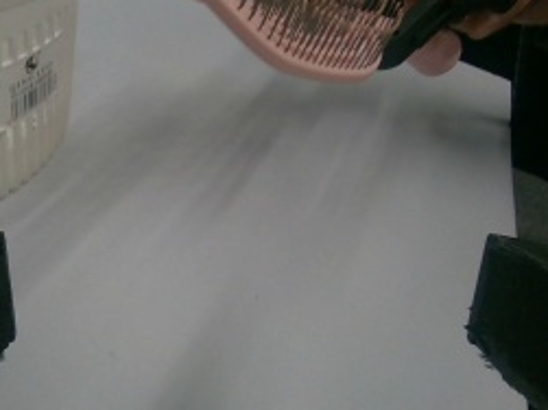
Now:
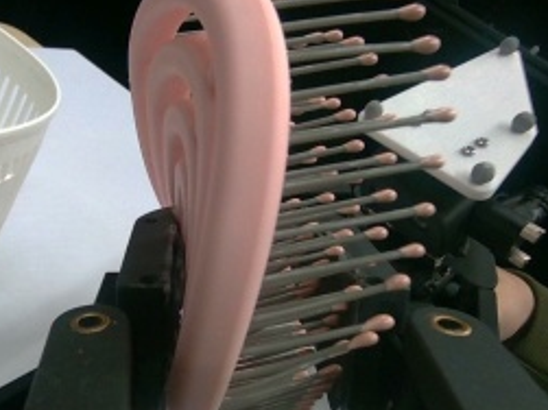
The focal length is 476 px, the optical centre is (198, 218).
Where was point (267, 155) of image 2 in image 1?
moved
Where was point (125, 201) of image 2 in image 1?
[181, 53]
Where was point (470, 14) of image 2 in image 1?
out of view
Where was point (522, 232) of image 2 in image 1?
out of view
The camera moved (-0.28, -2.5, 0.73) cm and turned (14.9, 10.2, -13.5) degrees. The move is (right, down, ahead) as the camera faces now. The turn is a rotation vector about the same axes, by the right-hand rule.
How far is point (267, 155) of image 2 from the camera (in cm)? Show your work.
Match in image 1: it moved, so can't triangulate
Depth by eye ≈ 5.7 cm
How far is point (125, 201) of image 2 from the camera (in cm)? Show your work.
Match in image 1: (181, 53)
Lens distortion: small
Without the rotation = (181, 53) rotated by (-14.9, -10.2, 13.5) degrees = (122, 171)
Shift in y = 171 - 201 = -30 px
Pixels from centre = 171 - 218 = -47 px
Depth = (focal length * move down - pixels from centre * move ahead) / shift = (476 * (-2.5) - (-47) * 0.73) / (-30) = (-1190 - (-34.31)) / (-30) = -1155.69 / (-30) = 38.5 cm
